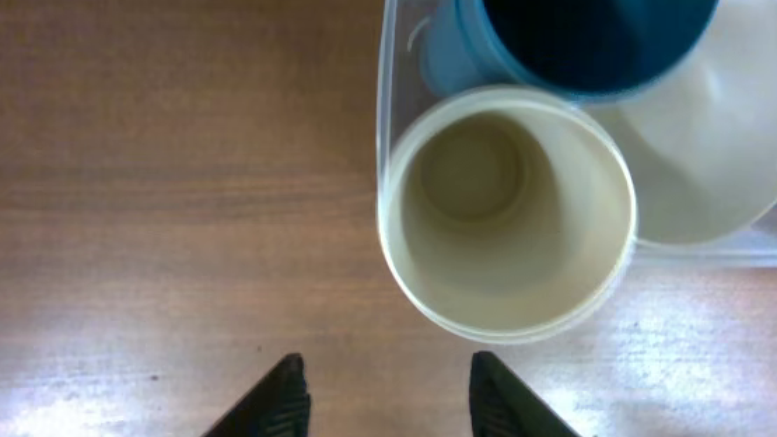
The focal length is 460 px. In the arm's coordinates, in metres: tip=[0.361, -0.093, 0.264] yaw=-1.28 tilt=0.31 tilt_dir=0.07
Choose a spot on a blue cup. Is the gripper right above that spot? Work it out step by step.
Blue cup: at (633, 16)
Spot straight below the gripper: (368, 204)
Offset right in the picture ≈ 0.108 m
Offset up in the picture ≈ 0.101 m
Picture right, in the arm's axes = (cos(yaw), sin(yaw)) = (cos(-1.28), sin(-1.28)) = (0.287, -0.958)
Picture up, in the arm's axes = (-sin(yaw), cos(yaw)) = (0.958, 0.287)
Move = offset right × picture right + offset up × picture up = 0.108 × (0.287, -0.958) + 0.101 × (0.958, 0.287) = (0.128, -0.074) m
Target = tip + move = (0.361, -0.093) + (0.128, -0.074) = (0.489, -0.167) m
Length of the move = √(0.128² + (-0.074)²) = 0.148 m
Lined up (within 0.02 m)? 0.148 ≥ 0.02, so no
